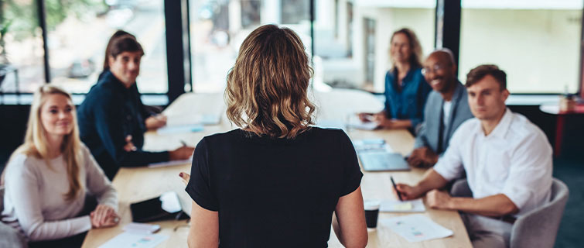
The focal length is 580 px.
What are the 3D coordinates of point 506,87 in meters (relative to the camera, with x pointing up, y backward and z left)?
(0.16, -2.65, -0.98)

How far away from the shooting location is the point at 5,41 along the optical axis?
6.13 metres

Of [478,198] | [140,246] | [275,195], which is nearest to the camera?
[275,195]

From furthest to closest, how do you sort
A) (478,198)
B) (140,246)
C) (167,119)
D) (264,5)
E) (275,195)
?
(264,5) > (167,119) > (478,198) > (140,246) > (275,195)

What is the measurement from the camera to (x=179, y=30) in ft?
19.7

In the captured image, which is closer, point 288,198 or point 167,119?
point 288,198

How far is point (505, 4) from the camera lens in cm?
617

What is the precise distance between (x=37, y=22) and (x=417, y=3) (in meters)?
4.05

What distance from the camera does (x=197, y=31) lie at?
6328 mm

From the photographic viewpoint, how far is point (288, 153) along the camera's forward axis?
4.82ft

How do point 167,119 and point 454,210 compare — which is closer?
point 454,210

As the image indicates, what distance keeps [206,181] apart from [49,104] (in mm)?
1378

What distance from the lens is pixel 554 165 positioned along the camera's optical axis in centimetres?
554

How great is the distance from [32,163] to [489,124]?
2.01 m

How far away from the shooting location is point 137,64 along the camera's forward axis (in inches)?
121

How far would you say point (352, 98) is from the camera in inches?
208

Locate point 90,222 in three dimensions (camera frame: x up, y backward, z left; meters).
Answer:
(-0.39, -2.31, 0.80)

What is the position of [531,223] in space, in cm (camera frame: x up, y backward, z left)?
(-40, -234, -97)

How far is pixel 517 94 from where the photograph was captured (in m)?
6.28

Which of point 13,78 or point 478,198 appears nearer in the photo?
point 478,198

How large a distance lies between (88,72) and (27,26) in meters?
0.77

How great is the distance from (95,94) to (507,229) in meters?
2.04

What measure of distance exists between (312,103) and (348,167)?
19cm
